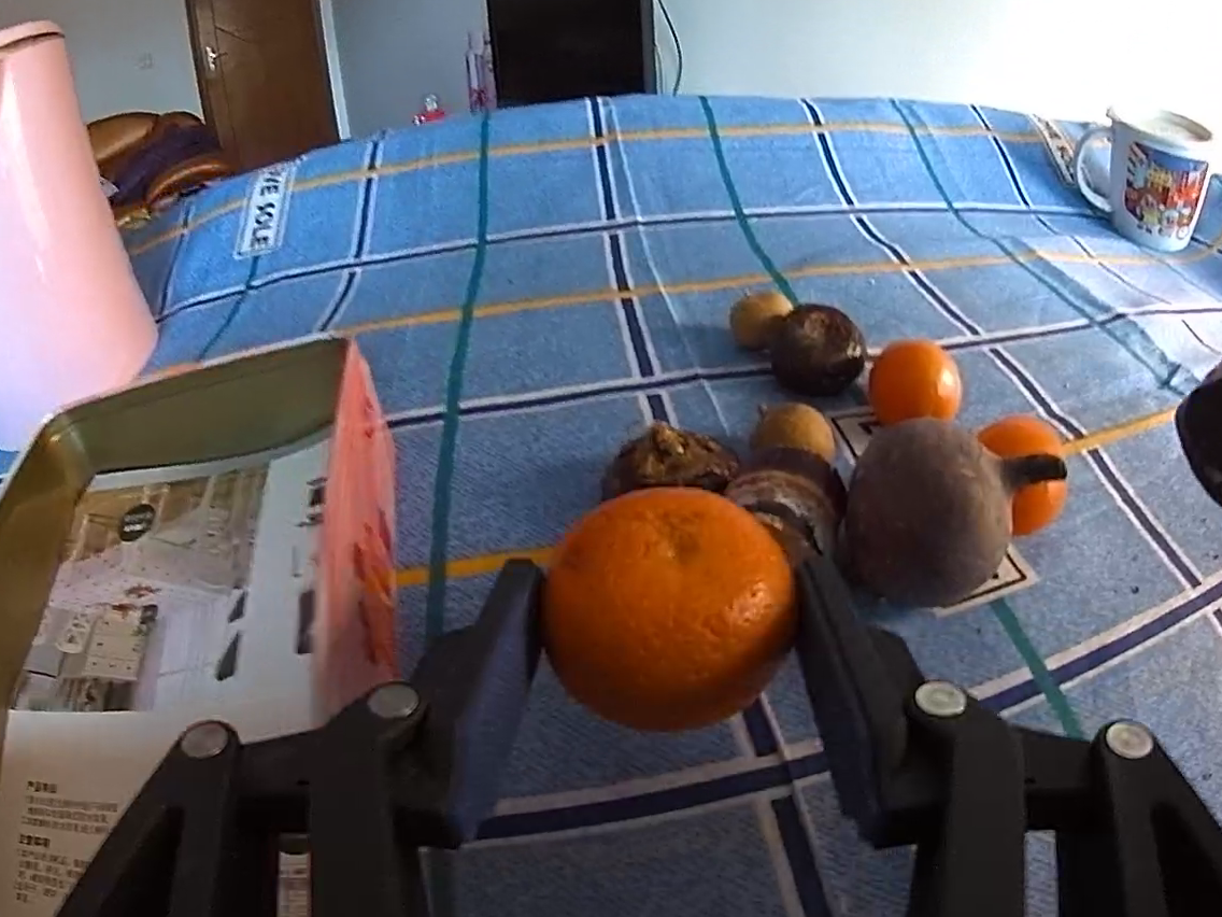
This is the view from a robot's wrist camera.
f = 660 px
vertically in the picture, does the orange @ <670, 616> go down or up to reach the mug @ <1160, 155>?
Up
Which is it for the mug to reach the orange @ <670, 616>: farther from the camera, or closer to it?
Closer
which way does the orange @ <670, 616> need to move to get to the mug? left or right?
Right
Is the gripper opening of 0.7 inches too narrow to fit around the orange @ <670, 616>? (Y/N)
Y
